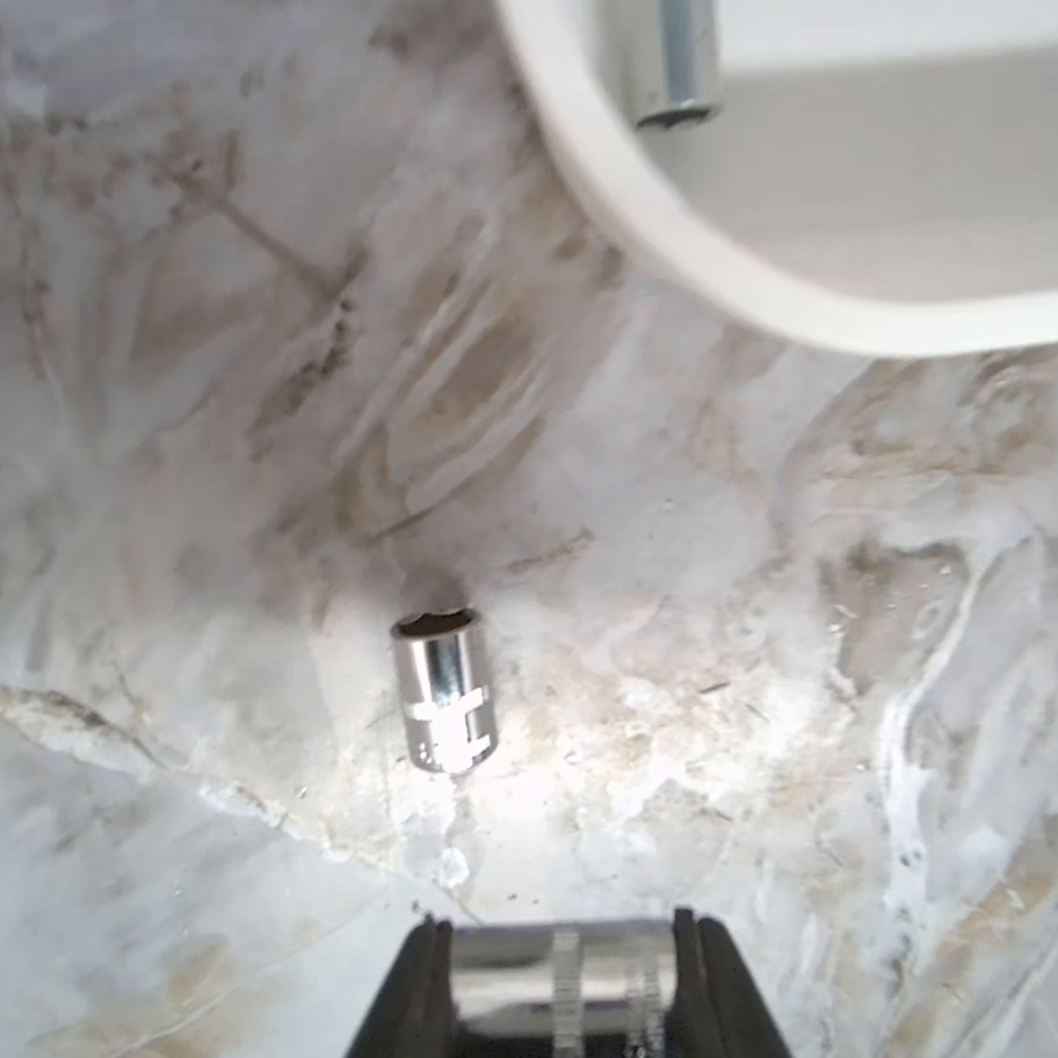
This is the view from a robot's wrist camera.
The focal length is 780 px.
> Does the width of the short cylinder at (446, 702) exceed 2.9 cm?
no
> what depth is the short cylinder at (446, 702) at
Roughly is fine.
14 cm
